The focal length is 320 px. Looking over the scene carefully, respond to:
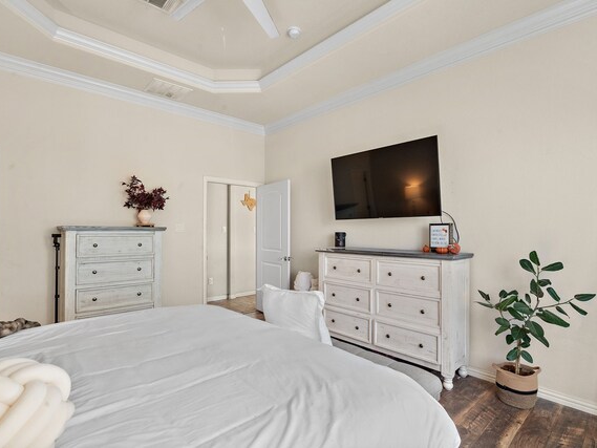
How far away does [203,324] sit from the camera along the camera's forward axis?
5.84ft

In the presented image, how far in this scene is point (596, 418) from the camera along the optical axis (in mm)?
2105

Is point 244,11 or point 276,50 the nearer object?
point 244,11

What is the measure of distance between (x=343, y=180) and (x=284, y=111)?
4.79 ft

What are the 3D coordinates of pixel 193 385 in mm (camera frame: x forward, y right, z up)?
(1091, -347, -537)

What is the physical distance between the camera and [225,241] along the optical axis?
6.01 meters

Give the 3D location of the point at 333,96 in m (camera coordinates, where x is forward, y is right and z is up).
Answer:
(3.94, 0.43, 1.57)

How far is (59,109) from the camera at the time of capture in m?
3.50

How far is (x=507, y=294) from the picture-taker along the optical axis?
2.35 meters

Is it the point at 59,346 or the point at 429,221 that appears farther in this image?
the point at 429,221

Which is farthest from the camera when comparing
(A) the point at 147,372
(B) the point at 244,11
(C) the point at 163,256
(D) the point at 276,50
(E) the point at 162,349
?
(C) the point at 163,256

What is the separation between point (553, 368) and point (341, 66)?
126 inches

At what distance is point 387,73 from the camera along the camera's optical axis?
3.38 metres

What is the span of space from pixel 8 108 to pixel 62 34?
970 millimetres

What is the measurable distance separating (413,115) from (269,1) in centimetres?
170

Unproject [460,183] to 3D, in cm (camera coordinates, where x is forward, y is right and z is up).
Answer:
(289, 148, 37)

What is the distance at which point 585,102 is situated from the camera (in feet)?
7.34

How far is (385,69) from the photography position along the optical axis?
3.29m

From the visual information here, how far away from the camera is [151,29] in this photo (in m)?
3.04

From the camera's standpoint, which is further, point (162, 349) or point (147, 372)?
point (162, 349)

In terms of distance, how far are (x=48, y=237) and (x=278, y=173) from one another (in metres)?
2.86

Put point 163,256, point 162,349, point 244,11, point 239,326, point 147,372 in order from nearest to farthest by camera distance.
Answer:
point 147,372, point 162,349, point 239,326, point 244,11, point 163,256

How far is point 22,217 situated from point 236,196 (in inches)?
128
